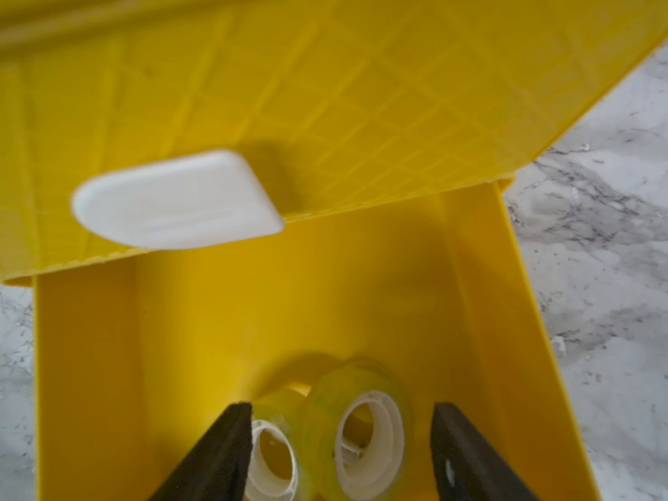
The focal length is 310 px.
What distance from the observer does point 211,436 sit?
79 mm

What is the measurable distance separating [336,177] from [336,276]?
0.323ft

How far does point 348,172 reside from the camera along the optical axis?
77mm

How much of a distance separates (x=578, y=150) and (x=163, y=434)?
0.27m

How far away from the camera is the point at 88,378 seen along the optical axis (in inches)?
5.15

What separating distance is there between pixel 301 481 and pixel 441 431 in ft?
0.22

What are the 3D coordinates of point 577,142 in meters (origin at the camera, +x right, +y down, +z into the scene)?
(0.143, -0.059, 0.183)

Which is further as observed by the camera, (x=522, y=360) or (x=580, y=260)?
(x=580, y=260)

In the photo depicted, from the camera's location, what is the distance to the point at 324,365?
16.4 centimetres

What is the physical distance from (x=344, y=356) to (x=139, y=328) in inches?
4.43

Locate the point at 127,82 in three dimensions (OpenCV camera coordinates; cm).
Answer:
(-2.8, -2.1, 4.1)

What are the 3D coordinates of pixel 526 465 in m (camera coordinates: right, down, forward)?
(0.084, 0.087, 0.136)

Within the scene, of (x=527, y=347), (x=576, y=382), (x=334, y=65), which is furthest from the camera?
(x=576, y=382)

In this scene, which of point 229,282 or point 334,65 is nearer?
point 334,65

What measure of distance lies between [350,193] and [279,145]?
0.03m

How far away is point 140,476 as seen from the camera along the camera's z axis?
0.487 ft

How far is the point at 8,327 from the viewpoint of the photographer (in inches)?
7.19

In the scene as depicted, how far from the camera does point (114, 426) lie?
13.9cm

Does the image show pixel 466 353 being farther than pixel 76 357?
Yes

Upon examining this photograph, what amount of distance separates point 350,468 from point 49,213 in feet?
0.43

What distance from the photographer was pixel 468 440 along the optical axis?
0.254 feet

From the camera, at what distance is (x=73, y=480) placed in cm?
11.7

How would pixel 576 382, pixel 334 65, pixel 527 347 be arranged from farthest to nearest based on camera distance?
pixel 576 382 > pixel 527 347 > pixel 334 65
